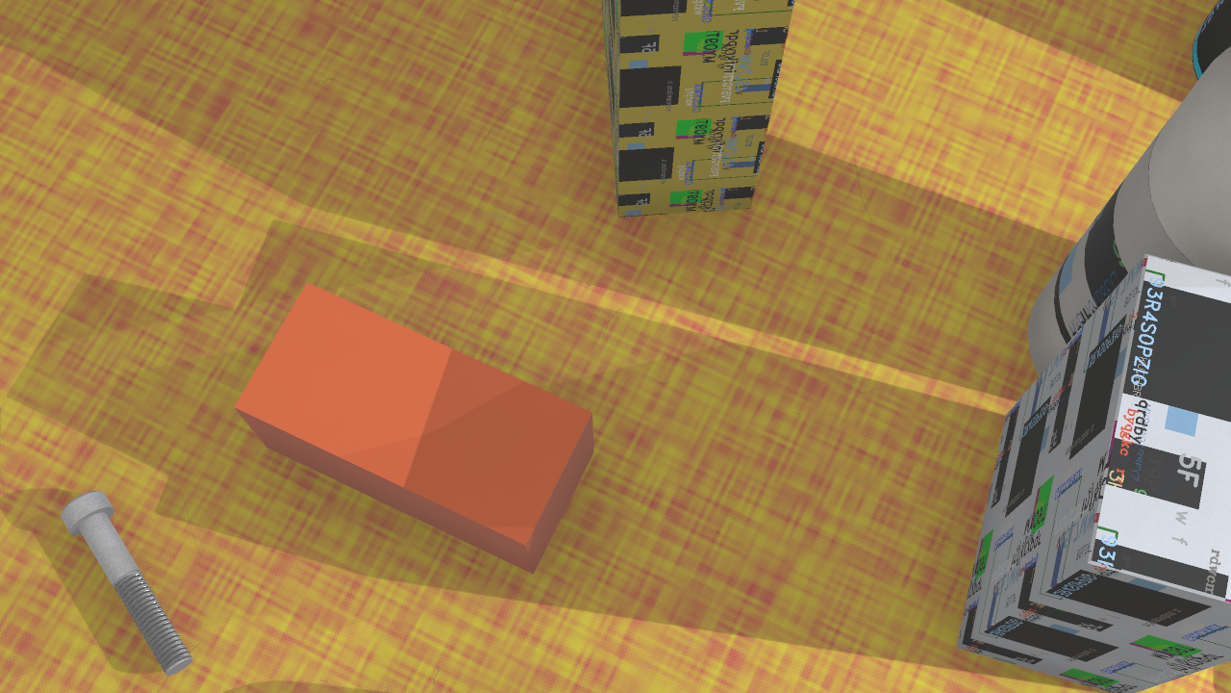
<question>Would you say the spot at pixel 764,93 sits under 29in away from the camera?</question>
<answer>yes</answer>
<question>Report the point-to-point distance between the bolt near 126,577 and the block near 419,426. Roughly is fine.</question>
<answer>approx. 5in</answer>
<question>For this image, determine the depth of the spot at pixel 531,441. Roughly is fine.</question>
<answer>approx. 22in</answer>
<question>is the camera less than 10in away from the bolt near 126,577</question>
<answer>no</answer>
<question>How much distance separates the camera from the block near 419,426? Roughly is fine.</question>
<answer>approx. 22in</answer>
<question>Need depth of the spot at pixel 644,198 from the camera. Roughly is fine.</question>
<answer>approx. 25in</answer>
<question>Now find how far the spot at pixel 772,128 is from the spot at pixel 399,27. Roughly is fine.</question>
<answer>approx. 7in</answer>
